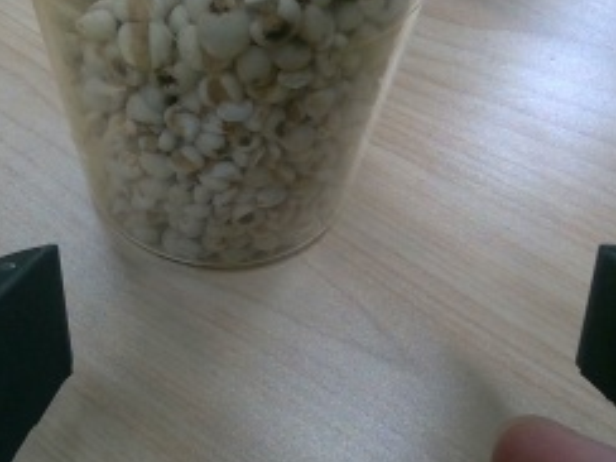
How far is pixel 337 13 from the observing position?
0.298 ft

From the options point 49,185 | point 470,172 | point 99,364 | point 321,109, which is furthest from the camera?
point 470,172

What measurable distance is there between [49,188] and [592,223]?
6.38 inches

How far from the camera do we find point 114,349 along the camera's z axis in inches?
5.13

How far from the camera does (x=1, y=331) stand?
69 millimetres

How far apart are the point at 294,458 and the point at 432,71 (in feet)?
0.47

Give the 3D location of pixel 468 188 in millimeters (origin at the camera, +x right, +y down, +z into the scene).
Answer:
(49, -13, 173)

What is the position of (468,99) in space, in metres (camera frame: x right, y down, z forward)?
(0.056, -0.046, 0.195)

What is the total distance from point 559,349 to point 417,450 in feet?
0.16

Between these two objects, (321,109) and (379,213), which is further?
(379,213)

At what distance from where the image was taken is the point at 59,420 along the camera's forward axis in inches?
4.71

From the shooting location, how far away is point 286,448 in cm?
12.4

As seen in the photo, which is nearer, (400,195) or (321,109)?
(321,109)

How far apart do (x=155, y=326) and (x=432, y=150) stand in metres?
0.10

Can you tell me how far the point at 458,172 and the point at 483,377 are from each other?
2.59 inches

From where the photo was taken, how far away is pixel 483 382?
0.14 meters

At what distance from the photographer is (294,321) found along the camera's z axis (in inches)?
5.56

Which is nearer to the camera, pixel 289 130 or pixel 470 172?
pixel 289 130

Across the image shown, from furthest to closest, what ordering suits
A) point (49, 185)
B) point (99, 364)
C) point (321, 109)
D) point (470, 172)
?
point (470, 172) > point (49, 185) > point (99, 364) > point (321, 109)

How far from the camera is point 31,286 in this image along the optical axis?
0.08 metres

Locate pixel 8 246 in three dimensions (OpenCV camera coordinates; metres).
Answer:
(-0.079, 0.004, 0.141)

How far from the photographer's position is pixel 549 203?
17.4 centimetres

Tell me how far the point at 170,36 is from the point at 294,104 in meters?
0.03
